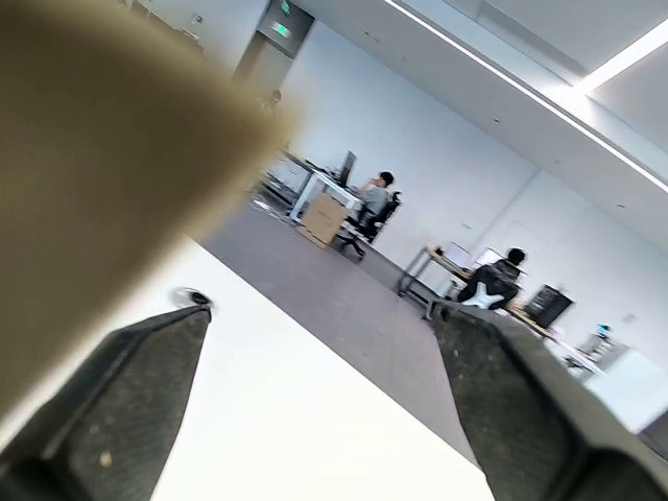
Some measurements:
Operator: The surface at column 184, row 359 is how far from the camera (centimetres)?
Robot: 8.3 centimetres
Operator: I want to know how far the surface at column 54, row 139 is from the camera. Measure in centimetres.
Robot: 7.6 centimetres
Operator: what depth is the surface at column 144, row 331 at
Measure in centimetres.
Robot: 7.0 centimetres
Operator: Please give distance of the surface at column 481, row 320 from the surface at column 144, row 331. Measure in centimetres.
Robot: 7.7 centimetres
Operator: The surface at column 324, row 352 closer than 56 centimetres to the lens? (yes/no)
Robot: yes
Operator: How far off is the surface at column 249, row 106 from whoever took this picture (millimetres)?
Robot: 82 millimetres
